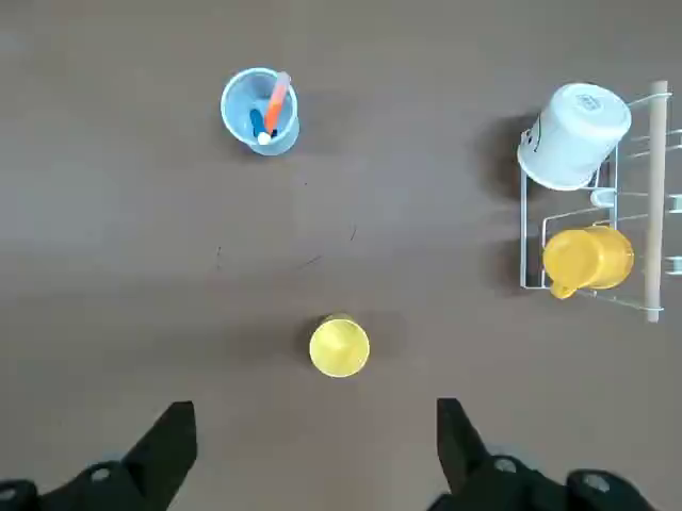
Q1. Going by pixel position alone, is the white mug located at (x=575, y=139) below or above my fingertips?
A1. above

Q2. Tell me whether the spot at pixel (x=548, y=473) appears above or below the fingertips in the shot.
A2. below

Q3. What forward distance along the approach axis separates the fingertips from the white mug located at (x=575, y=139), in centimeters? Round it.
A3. 30

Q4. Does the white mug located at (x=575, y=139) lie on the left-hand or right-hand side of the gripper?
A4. right

